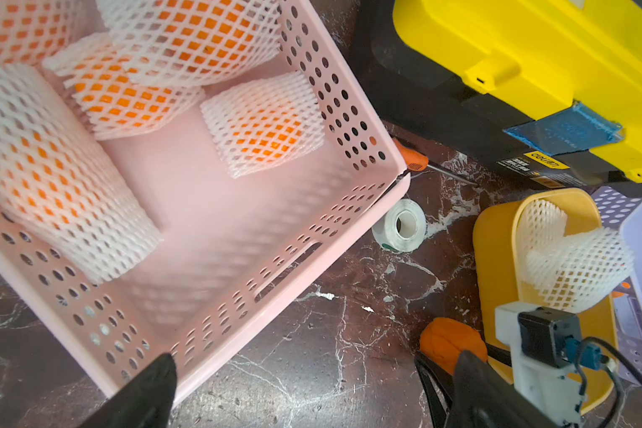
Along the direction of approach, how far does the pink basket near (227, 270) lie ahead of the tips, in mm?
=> I'd say 147 mm.
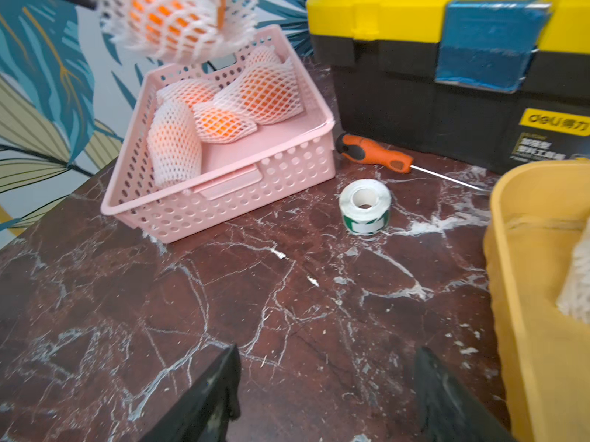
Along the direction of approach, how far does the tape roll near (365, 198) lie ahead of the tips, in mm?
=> I'd say 191 mm.
